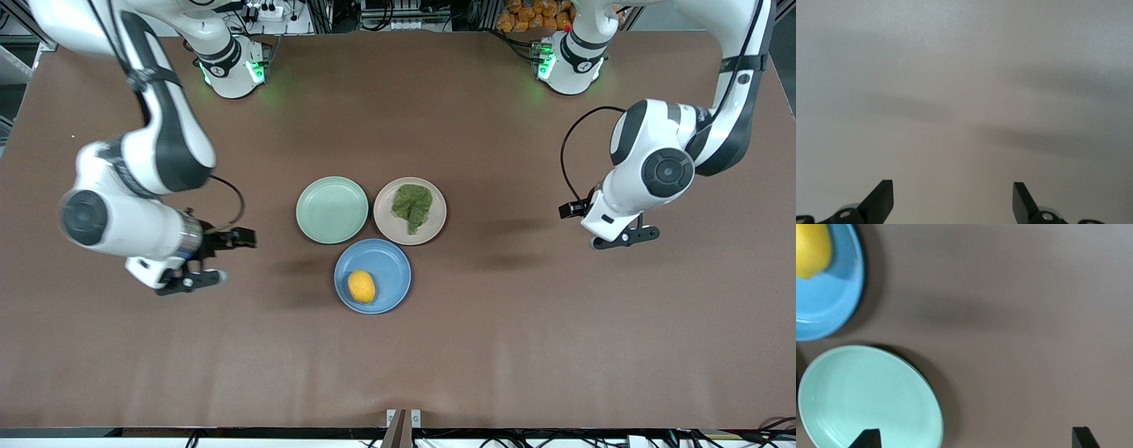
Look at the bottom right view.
The blue plate at (813,308) right of the gripper?
Answer: no
Check the distance from my fingertips to the lemon at (796,237). Use millimetres. No need to be exact. Don't use digits.
Answer: two hundred ninety-seven millimetres
How far should the fingers shift up or down, in the wrist frame, to be in line with the blue plate at (813,308)? Use millimetres. No need to be exact. Don't use digits.
Answer: thirty-nine millimetres up
What is the remaining forward travel for the fingers to reach the blue plate at (813,308)? Use millimetres. No need to be exact. Don't use digits.
Answer: two hundred forty-three millimetres
